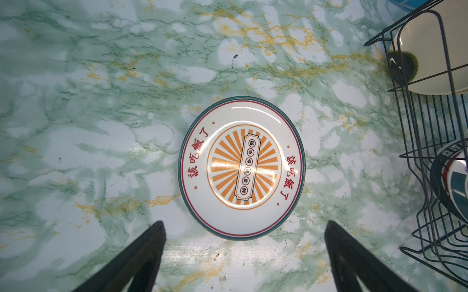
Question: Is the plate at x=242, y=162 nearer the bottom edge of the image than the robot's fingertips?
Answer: No.

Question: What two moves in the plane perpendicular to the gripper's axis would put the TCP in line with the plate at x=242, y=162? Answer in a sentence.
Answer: The sideways and vertical offset from the gripper's axis to the plate at x=242, y=162 is 0.002 meters right and 0.047 meters down.

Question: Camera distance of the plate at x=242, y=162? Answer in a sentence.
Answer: The estimated depth of the plate at x=242, y=162 from the camera is 0.233 meters.

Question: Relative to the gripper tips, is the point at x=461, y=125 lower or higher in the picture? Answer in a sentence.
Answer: In the picture, the point at x=461, y=125 appears higher than the gripper tips.

